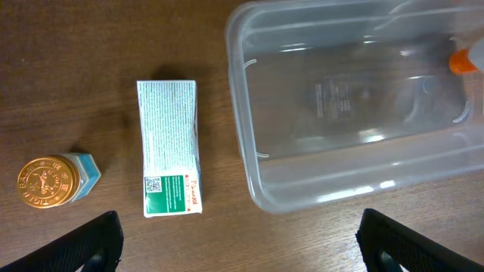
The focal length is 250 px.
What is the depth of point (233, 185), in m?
0.254
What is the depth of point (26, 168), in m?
0.179
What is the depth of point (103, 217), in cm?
8.5
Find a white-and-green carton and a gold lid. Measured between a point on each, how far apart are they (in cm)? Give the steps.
White-and-green carton: pixel (167, 97), depth ≈ 21.4 cm
Gold lid: pixel (46, 181), depth ≈ 18.0 cm
Difference in the image plane ≈ 10.5 cm
Depth difference = 21.4 − 18.0 = 3.4 cm
Distance = √(difference in the image plane² + depth difference²) = √(10.5² + 3.4²) = 11.0 cm
